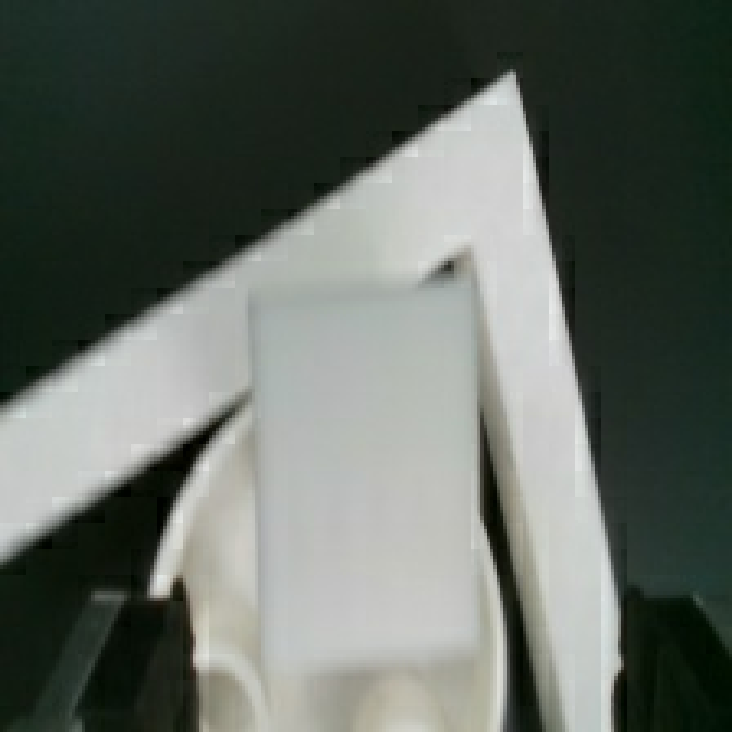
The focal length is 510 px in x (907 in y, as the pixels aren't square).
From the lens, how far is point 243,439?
0.465 feet

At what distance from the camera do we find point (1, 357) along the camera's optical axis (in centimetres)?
16.2

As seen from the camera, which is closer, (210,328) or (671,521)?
(210,328)

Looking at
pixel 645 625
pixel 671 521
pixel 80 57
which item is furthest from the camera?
pixel 671 521

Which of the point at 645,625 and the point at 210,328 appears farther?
the point at 210,328

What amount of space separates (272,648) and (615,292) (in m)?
0.138

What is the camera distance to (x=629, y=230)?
0.172 metres

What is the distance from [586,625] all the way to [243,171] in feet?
0.422

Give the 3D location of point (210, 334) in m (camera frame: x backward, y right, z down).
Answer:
(-0.136, -0.042, -0.004)

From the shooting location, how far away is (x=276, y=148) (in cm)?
16.3

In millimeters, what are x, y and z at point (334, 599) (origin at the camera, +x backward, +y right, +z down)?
(-84, -6, 22)

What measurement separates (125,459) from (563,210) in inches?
5.46

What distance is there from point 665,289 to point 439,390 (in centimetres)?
12.7

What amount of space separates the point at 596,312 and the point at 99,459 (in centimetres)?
15.3

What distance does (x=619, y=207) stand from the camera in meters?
0.171

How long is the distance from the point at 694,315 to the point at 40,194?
0.697 ft

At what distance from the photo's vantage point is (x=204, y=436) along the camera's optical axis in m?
0.166

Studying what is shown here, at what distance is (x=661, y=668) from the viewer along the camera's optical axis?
0.074 metres

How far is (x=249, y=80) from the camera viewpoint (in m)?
0.161

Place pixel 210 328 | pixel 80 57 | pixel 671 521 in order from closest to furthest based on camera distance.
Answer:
pixel 210 328, pixel 80 57, pixel 671 521

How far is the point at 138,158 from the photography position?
16.1cm

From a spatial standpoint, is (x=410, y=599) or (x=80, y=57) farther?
(x=80, y=57)

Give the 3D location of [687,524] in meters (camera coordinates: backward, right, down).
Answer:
(-0.180, 0.110, 0.032)
